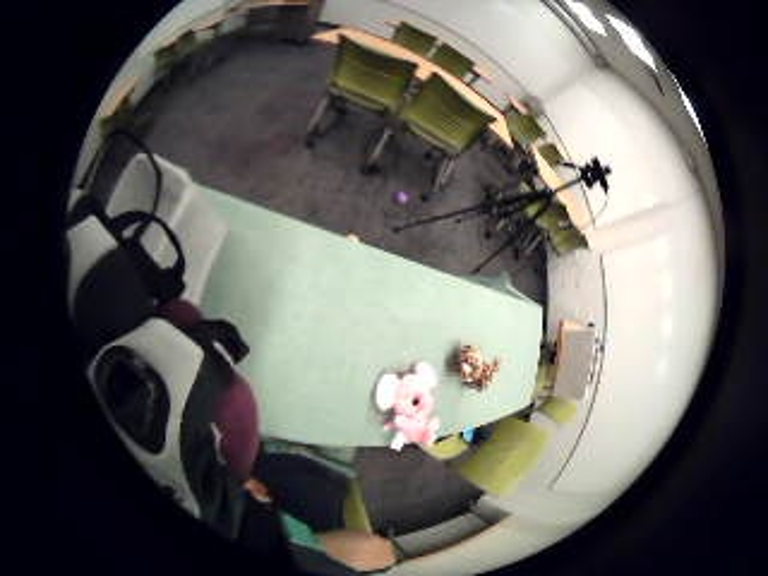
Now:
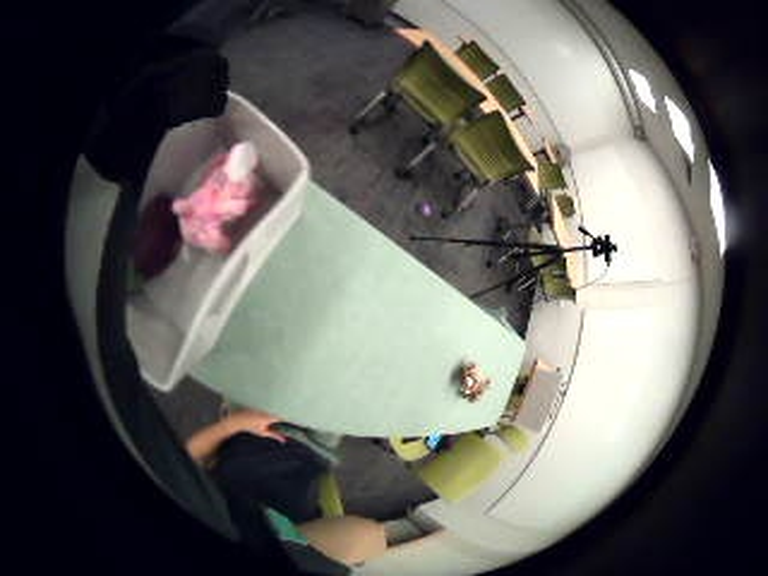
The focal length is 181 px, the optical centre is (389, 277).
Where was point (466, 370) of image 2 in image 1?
[462, 355]
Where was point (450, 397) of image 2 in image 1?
[451, 390]
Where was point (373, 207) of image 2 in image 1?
[345, 211]
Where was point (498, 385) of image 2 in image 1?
[512, 362]
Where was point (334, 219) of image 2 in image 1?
[254, 225]
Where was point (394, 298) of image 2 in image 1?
[336, 289]
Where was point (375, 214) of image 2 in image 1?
[349, 217]
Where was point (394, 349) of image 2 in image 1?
[352, 346]
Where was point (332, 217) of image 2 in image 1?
[252, 224]
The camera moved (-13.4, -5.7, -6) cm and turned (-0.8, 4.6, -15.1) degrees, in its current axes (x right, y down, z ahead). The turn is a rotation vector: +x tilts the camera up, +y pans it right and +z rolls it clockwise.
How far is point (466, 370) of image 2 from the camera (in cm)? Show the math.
In image 1: (462, 355)
Lens distortion: too large to triangulate
Depth by eye ≈ 48.5 cm
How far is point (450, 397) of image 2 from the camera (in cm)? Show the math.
In image 1: (451, 390)
Lens distortion: too large to triangulate
Depth by eye ≈ 46.8 cm
